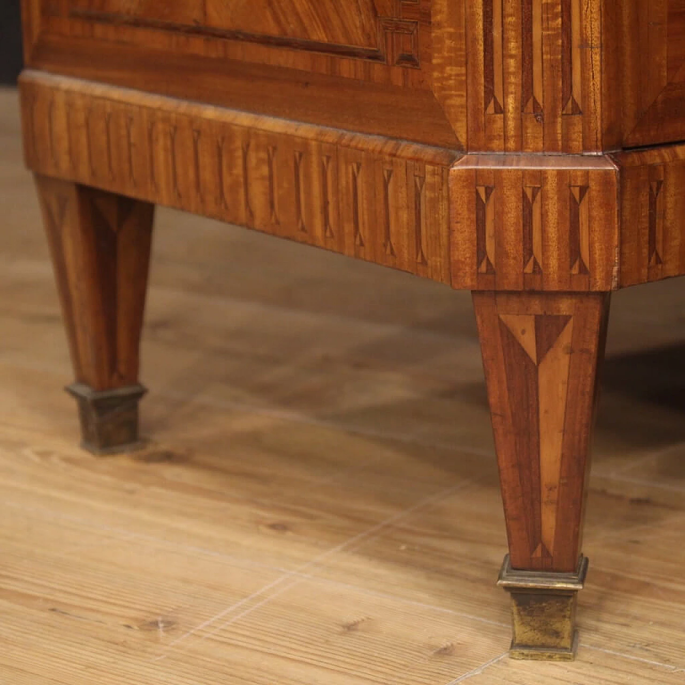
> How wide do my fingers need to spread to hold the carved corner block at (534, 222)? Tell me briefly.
That'd be about 0.081 m.
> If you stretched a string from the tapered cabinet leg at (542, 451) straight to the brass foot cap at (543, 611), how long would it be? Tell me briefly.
Looks like 0.092 m.
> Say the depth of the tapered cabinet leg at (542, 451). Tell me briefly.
Maybe 1.031 m.
